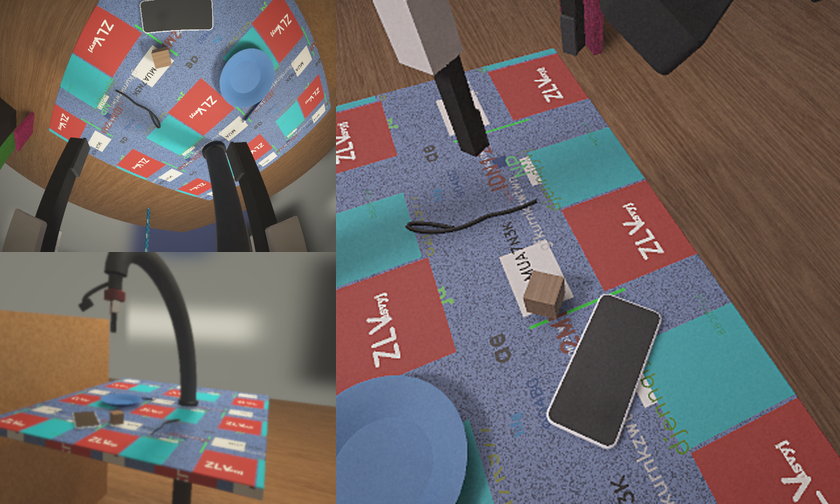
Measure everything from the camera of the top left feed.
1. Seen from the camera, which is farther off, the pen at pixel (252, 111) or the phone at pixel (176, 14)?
the pen
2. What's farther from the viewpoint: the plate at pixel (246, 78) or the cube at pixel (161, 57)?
the plate
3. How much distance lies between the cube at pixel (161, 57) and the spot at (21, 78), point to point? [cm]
185.2 cm
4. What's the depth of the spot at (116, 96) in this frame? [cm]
40.9 cm
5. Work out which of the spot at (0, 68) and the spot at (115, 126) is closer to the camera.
the spot at (115, 126)
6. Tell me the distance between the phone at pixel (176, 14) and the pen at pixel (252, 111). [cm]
35.8 cm
